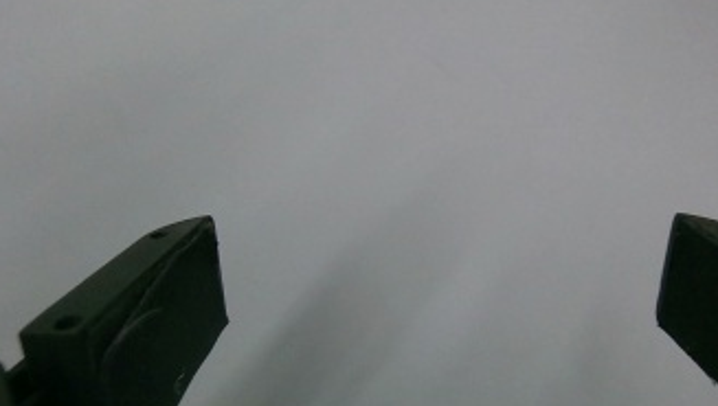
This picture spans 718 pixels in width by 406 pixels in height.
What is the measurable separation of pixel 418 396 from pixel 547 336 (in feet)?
0.157

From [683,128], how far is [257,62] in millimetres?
182

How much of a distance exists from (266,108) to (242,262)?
5.9 centimetres

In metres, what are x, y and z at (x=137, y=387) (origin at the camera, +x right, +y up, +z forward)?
(-0.030, -0.025, 0.067)

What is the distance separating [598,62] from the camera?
208mm

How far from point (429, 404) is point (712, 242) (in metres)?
0.092

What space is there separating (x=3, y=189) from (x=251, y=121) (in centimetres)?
7.8

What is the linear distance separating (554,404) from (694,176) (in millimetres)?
116

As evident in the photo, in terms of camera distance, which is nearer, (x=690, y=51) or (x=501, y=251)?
(x=501, y=251)

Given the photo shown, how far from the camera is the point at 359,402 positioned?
139 millimetres

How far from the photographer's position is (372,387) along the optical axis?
14.1 centimetres

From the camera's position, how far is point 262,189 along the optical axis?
6.44 inches

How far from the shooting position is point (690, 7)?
0.763ft

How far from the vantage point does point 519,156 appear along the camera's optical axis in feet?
0.594

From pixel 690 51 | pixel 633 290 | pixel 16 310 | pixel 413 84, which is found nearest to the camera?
pixel 16 310

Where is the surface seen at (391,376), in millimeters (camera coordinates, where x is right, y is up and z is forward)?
(10, -52, 142)

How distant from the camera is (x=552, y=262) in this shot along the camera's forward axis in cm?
16.4

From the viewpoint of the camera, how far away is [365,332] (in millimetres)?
147

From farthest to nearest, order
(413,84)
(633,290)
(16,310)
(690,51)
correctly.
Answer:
(690,51) → (413,84) → (633,290) → (16,310)

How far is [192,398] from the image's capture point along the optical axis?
0.135 meters

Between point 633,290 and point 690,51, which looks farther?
point 690,51

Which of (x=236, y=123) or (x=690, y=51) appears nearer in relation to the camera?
(x=236, y=123)

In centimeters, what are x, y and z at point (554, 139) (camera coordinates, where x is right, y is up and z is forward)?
(7.9, 2.6, 18.7)
